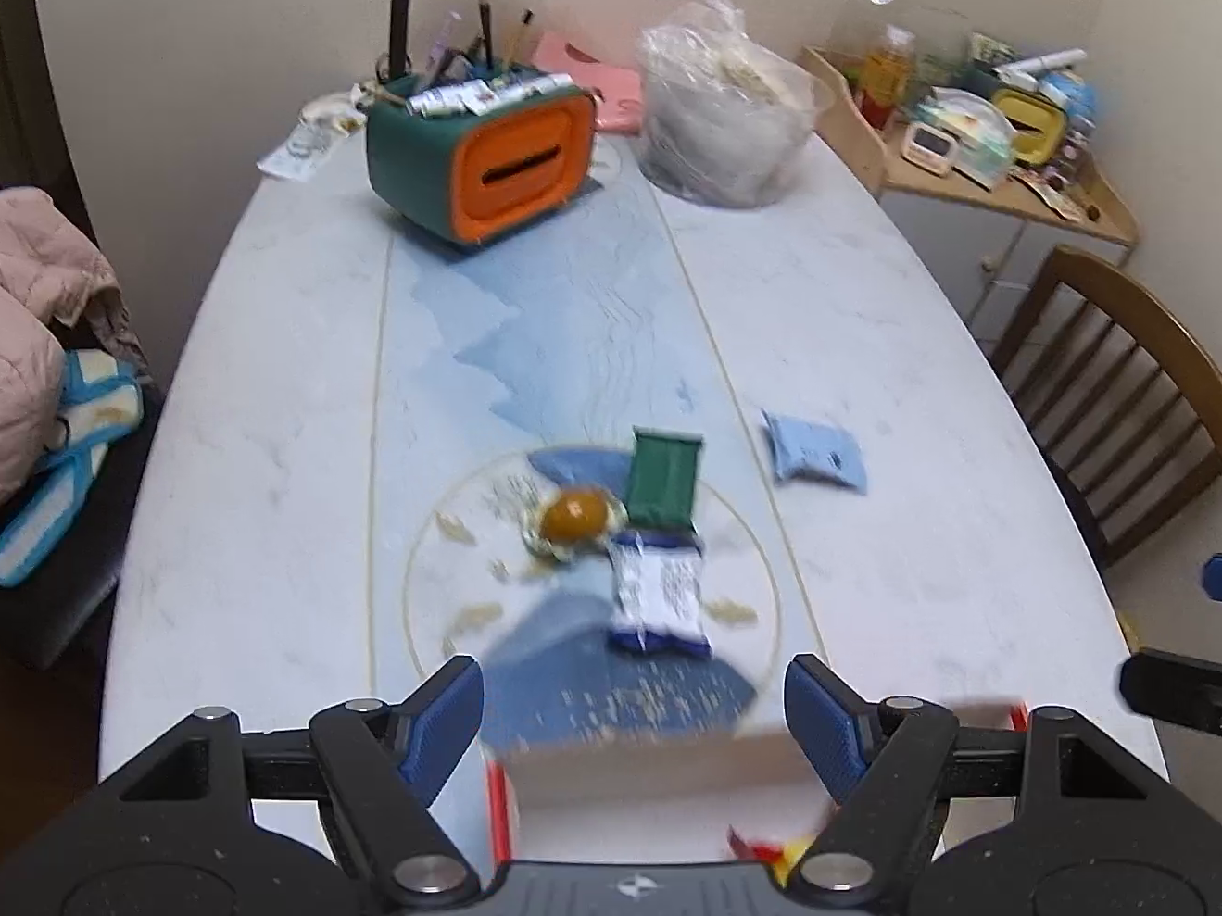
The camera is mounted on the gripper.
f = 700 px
If the light blue packet seen at (814,452) were mistakenly moved to exactly where the gold-edged circle is, would it shift to the right or left? left
If the green packet seen at (663,480) and the gold-edged circle were swept leftward together in the camera's view, which of the green packet seen at (663,480) or the gold-edged circle would be at the back, liable to be bumped from behind? the green packet
Is a rightward move in the image the correct choice for getting from the round orange wrapped sweet to the light blue packet seen at (814,452)? yes
